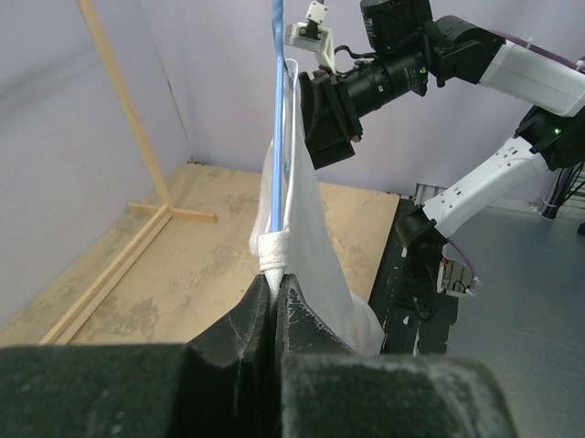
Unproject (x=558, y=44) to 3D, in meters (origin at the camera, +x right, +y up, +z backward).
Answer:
(0.493, 0.336, -0.663)

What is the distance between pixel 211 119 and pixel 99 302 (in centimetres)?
61.2

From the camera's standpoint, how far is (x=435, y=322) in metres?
0.643

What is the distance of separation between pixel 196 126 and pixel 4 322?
2.335 ft

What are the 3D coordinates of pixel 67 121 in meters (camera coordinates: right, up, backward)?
(-0.527, 0.230, -0.805)

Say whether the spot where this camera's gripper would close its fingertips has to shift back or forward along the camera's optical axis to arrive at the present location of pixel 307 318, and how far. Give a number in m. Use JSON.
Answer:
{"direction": "back", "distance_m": 0.054}

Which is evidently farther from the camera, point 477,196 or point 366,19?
point 477,196

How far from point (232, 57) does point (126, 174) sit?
0.431m

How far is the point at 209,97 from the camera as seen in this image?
40.77 inches

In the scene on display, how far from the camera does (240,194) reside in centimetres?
100.7

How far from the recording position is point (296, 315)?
0.319 ft

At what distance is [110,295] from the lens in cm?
77.2

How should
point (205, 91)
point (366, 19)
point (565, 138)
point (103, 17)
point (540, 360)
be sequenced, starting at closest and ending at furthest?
point (366, 19) → point (565, 138) → point (540, 360) → point (103, 17) → point (205, 91)

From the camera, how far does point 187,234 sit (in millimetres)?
896

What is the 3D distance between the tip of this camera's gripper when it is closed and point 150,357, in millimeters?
117

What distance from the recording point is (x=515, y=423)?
510 millimetres

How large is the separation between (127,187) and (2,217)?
12.28 inches

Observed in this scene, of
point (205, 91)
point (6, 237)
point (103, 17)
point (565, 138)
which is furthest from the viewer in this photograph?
point (205, 91)

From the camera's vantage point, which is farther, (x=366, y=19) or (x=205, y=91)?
(x=205, y=91)

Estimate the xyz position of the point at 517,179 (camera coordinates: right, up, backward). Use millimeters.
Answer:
(349, 68, -556)

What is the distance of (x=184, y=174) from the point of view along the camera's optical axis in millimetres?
1116

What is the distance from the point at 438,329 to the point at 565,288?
0.270 m

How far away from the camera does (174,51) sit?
0.985 meters

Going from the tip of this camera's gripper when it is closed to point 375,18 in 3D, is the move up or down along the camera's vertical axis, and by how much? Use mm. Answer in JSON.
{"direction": "up", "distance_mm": 252}

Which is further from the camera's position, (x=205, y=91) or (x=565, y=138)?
(x=205, y=91)

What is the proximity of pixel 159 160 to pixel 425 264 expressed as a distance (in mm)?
832

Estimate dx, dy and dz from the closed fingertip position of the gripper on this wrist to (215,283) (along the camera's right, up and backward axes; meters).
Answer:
(-0.169, -0.108, -0.622)
